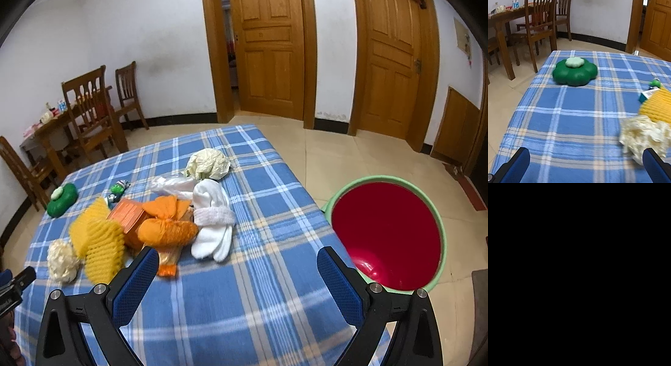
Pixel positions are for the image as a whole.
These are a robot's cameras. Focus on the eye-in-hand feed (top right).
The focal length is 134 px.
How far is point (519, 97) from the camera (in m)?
1.08
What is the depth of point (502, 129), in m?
0.84
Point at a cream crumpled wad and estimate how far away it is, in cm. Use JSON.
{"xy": [645, 135], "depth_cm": 13.9}
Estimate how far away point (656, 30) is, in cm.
159.9
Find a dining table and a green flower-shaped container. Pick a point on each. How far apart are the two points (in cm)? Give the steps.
Dining table: at (502, 18), depth: about 78.7 cm
Green flower-shaped container: at (575, 72), depth: about 25.1 cm
Gap in the image plane: about 103.2 cm
Depth gap = 78.7 - 25.1 = 53.6 cm
Total distance = sqrt(gap in the image plane^2 + depth gap^2) = sqrt(103.2^2 + 53.6^2) = 116.3 cm
